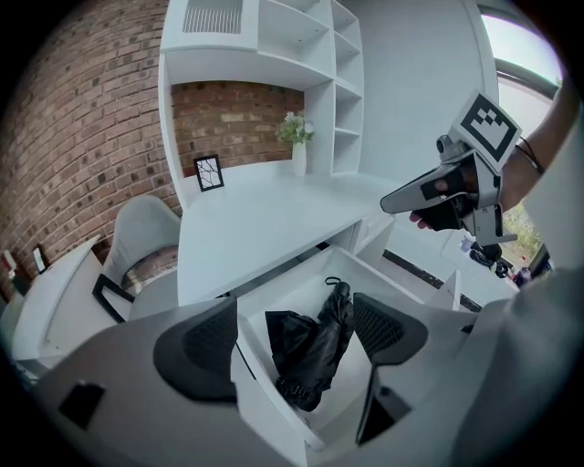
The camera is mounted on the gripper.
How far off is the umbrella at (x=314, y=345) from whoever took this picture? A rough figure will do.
That's 0.20 m.

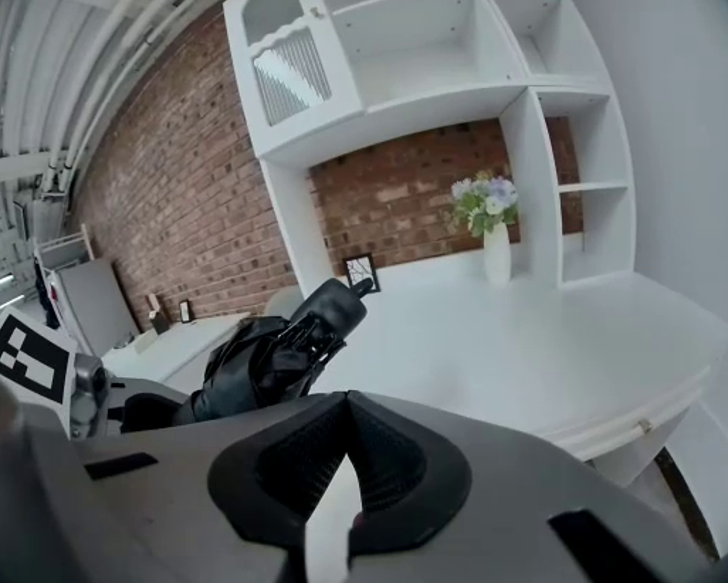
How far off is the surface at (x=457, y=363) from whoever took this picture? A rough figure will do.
That's 0.35 m.

